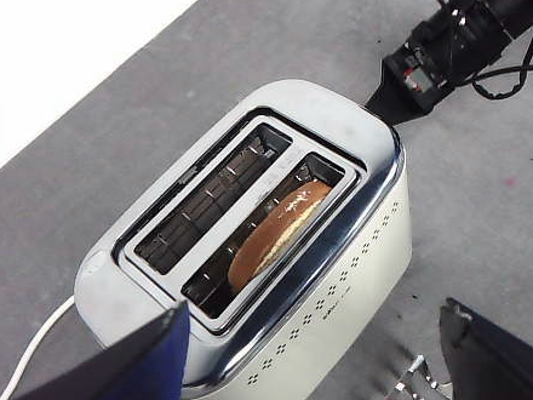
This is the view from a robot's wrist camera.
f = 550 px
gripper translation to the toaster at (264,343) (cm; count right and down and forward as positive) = (-3.2, 13.2, 18.3)
